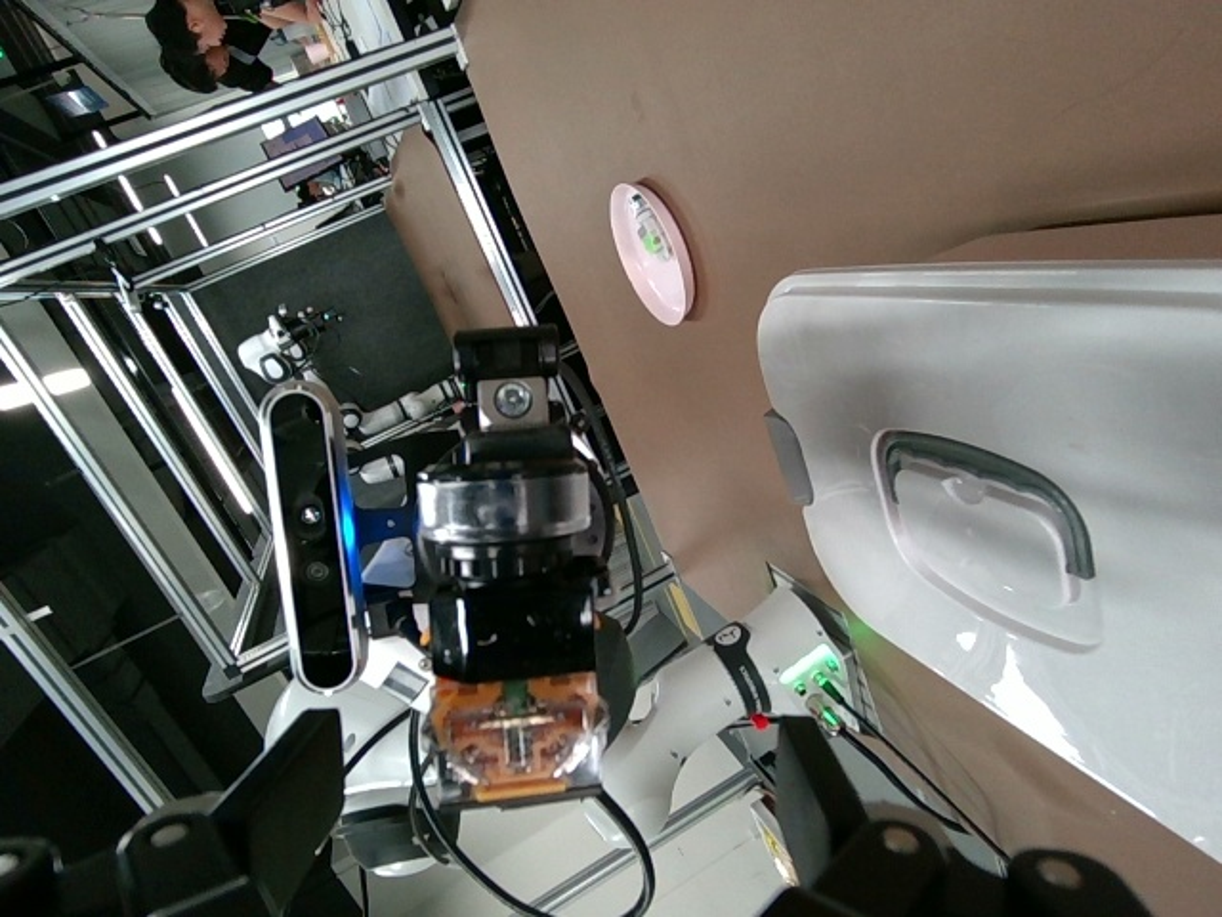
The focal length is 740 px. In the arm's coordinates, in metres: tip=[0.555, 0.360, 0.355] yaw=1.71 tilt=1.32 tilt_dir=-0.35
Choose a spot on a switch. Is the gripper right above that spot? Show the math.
Switch: at (506, 734)
Where the gripper would land: (1206, 347)
Error right in the image ≈ -0.019 m
Error up in the image ≈ -0.103 m
Image right, in the arm's axes = (cos(yaw), sin(yaw)) = (cos(1.71), sin(1.71)) = (-0.139, 0.990)
Image up, in the arm's axes = (-sin(yaw), cos(yaw)) = (-0.990, -0.139)
Move = error right * image right + error up * image up = -0.019 * (-0.139, 0.990) + (-0.103) * (-0.990, -0.139) = (0.105, -0.004) m
New position = tip + move = (0.555, 0.360) + (0.105, -0.004) = (0.660, 0.356) m
Length of the move = sqrt(0.105^2 + (-0.004)^2) = 0.105 m
Lined up (within 0.02 m)? 0.105 >= 0.02, so no
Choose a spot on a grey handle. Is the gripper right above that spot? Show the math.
Grey handle: at (997, 472)
Where the gripper would land: (1206, 347)
Error right in the image ≈ -0.010 m
Error up in the image ≈ -0.111 m
Image right, in the arm's axes = (cos(yaw), sin(yaw)) = (cos(1.71), sin(1.71)) = (-0.139, 0.990)
Image up, in the arm's axes = (-sin(yaw), cos(yaw)) = (-0.990, -0.139)
Move = error right * image right + error up * image up = -0.010 * (-0.139, 0.990) + (-0.111) * (-0.990, -0.139) = (0.111, 0.006) m
New position = tip + move = (0.555, 0.360) + (0.111, 0.006) = (0.666, 0.366) m
Length of the move = sqrt(0.111^2 + 0.006^2) = 0.111 m
Lined up (within 0.02 m)? 0.111 >= 0.02, so no
